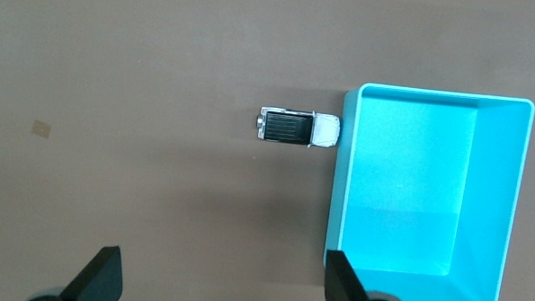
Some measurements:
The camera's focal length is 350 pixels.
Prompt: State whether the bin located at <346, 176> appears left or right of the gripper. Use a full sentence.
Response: To reach the bin located at <346, 176>, the hand has to go right.

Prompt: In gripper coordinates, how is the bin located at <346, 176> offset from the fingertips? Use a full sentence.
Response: In the end effector's own frame, reaching the bin located at <346, 176> takes a move of 14.7 cm right, 3.8 cm down and 31.0 cm forward.

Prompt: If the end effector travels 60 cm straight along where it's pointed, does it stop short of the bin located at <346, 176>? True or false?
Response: false

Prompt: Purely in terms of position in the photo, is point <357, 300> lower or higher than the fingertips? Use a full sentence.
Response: Point <357, 300> is lower in the photo.

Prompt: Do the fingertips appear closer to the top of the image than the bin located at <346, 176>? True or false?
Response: False.

